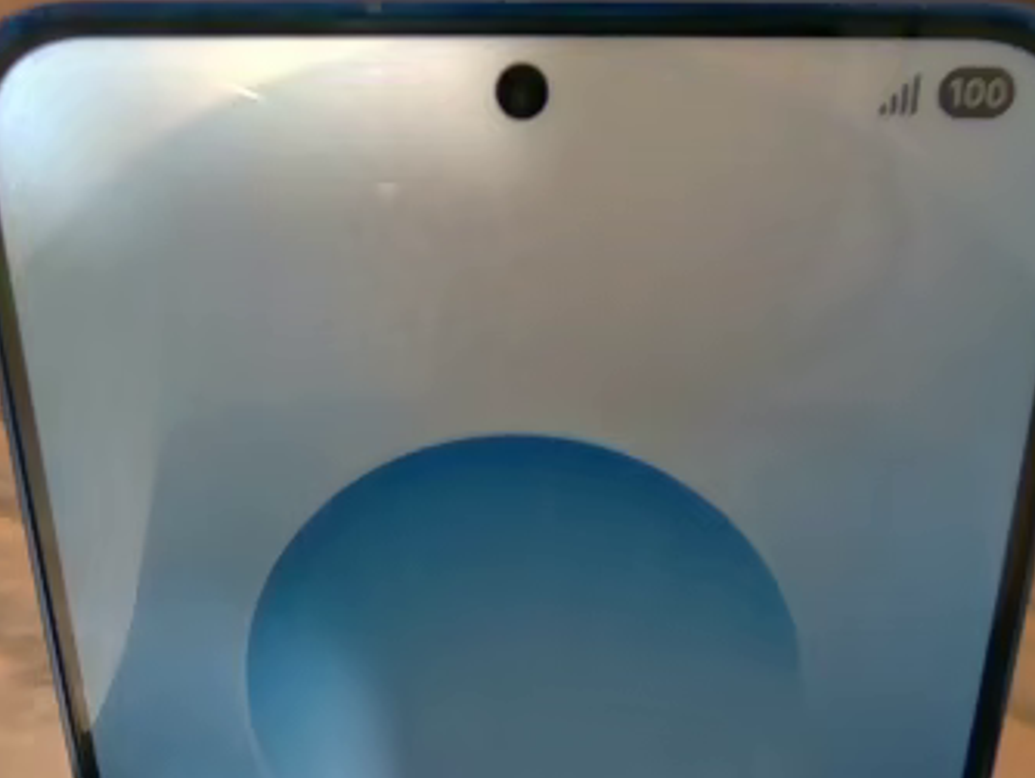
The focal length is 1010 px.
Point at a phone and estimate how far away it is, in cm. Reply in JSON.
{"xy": [534, 311], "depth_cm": 6.9}
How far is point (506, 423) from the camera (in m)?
0.072
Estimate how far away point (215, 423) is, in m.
0.072
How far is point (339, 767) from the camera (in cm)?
8.2
